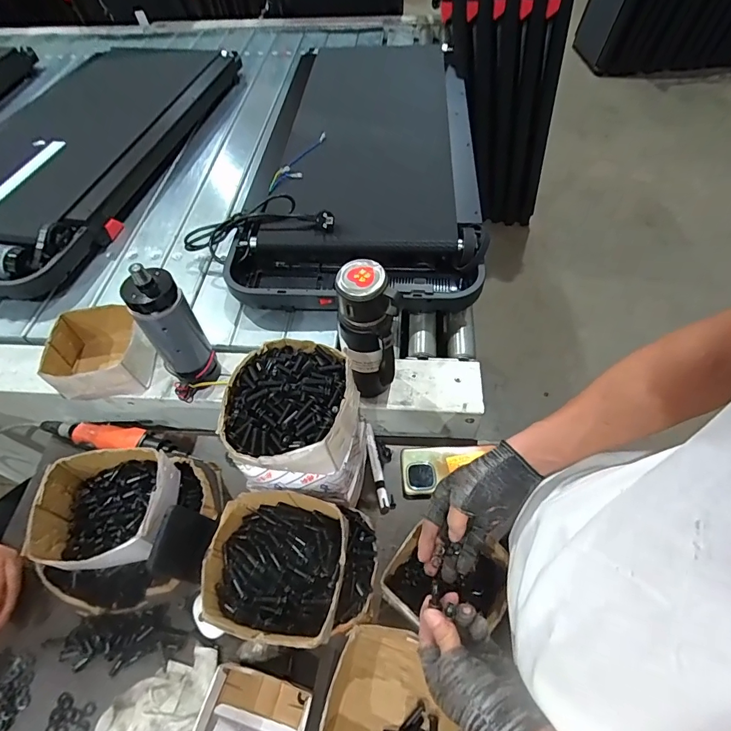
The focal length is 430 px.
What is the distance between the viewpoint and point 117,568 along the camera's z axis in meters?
0.566

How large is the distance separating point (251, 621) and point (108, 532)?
0.237 metres

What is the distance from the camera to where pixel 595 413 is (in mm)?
438

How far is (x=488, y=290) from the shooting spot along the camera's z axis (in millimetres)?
1710

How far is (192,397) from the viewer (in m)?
0.705

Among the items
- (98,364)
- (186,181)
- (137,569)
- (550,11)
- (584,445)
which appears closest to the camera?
(584,445)

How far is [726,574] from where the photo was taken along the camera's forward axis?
23.7 cm

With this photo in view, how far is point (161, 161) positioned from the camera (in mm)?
1121

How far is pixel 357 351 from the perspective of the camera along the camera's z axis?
1.952 feet

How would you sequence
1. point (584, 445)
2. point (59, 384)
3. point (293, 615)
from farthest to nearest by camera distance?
point (59, 384), point (293, 615), point (584, 445)

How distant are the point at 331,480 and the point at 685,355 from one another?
39.1cm

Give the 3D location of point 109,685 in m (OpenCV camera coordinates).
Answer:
(-0.334, 0.417, 0.559)

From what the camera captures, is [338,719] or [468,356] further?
[468,356]

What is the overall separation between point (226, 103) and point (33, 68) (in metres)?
0.702

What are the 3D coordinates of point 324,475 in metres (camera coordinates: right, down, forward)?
(-0.050, 0.134, 0.523)

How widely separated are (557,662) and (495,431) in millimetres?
1090

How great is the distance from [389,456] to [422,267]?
36.7 cm

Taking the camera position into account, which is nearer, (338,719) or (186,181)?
(338,719)

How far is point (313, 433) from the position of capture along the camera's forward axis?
468 millimetres

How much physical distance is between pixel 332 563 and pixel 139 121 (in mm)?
1446

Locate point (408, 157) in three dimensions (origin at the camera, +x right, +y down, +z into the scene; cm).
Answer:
(12.9, -61.9, 127.8)

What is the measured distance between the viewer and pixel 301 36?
151.2 centimetres

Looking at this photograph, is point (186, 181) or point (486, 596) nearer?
point (486, 596)
